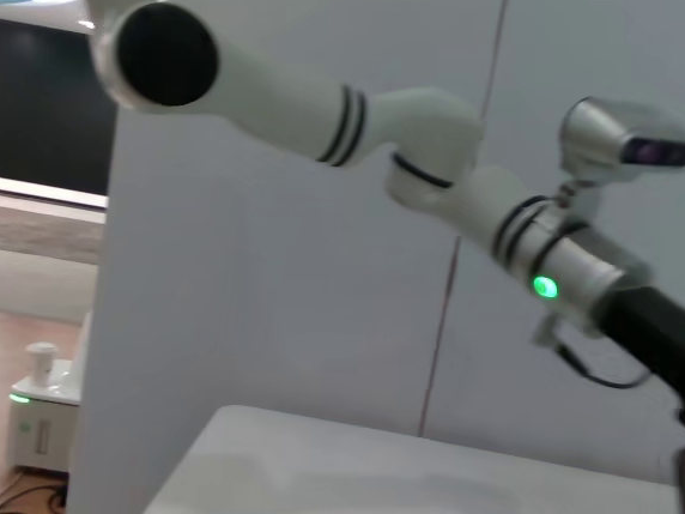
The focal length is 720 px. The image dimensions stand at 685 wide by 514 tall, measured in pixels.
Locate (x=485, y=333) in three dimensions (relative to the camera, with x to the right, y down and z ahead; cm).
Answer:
(15.6, 8.4, 78.7)

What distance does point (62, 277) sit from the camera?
12.918 feet

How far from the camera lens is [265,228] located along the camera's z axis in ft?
2.563

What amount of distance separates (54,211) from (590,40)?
503.5 centimetres

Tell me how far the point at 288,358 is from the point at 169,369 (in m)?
0.131

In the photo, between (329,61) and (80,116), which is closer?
(329,61)

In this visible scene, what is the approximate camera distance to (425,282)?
782mm

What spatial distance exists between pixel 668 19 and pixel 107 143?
4673 millimetres

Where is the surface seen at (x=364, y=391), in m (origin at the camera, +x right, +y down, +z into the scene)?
(0.024, 0.148, 0.798)

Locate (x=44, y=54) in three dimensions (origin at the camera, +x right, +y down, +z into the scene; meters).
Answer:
(-1.977, -1.348, 4.928)

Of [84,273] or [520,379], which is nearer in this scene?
[520,379]

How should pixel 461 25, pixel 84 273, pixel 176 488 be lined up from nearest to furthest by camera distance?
pixel 176 488, pixel 461 25, pixel 84 273

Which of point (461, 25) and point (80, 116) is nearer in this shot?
point (461, 25)

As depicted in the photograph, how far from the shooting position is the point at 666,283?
77.7 cm

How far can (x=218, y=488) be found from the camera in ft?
1.906

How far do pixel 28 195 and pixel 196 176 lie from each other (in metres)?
4.846

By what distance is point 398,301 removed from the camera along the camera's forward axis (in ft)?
2.577

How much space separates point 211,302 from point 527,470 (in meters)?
0.380

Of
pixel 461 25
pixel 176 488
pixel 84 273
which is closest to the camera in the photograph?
pixel 176 488

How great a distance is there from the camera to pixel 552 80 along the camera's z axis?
0.755m

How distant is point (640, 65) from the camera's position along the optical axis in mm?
751

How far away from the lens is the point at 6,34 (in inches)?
193.77

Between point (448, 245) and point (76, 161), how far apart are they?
15.492 ft
